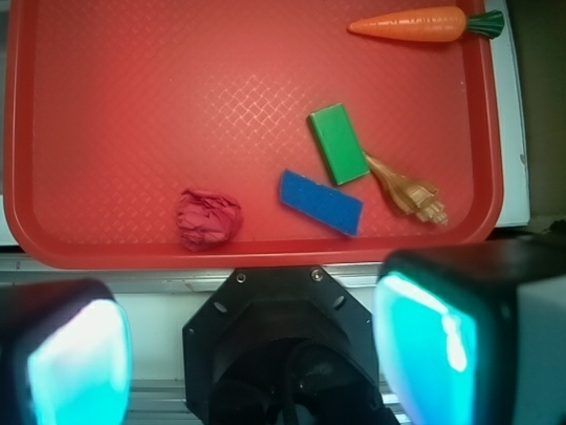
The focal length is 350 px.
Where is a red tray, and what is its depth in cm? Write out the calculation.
Position in the image: (146, 58)
Edges: (6, 96), (495, 96)
Apparent size = 495 − 6 = 489 px
True size ≈ 41.7 cm
Distance from the camera = focal length × true size / apparent size = 350 × 41.7 / 489 = 29.8 cm
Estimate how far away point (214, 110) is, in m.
0.296
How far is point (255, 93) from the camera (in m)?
0.297
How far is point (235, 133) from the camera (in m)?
0.294
